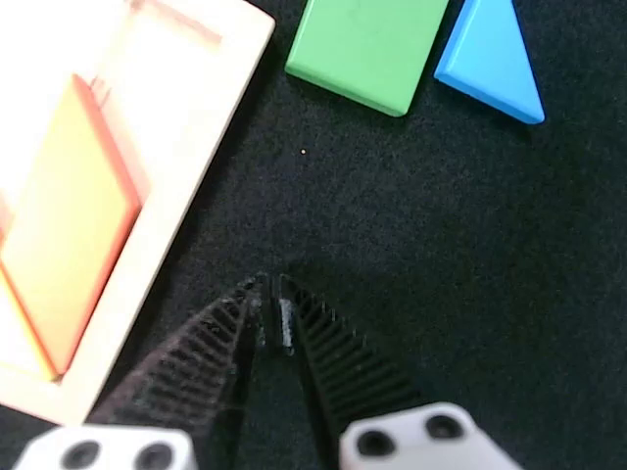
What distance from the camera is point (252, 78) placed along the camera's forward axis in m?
0.124

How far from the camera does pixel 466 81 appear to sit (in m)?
0.125

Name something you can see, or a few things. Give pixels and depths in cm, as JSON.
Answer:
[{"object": "wooden tray", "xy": [196, 137], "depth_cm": 11.8}, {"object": "green parallelogram", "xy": [366, 44], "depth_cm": 11.9}]

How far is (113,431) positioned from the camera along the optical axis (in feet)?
0.248

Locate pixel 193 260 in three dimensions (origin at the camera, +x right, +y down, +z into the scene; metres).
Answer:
(-0.033, 0.009, 0.127)

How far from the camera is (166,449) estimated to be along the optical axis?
0.073 m

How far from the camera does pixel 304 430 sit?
0.454ft

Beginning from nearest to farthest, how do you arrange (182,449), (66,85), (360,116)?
(182,449), (66,85), (360,116)

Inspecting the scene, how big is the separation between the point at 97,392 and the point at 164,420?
0.053m

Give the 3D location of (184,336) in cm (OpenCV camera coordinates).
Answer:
(-2.8, 2.5, 10.2)

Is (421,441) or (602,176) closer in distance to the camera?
(421,441)

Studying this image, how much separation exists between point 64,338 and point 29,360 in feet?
0.038

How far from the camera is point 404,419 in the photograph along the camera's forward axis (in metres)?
0.078

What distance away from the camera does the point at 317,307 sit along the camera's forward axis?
114mm

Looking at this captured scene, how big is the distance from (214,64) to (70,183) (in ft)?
0.157

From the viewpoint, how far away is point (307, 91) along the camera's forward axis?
0.415 ft

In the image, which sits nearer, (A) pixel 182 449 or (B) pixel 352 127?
(A) pixel 182 449

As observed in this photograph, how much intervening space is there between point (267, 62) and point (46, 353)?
0.321 ft
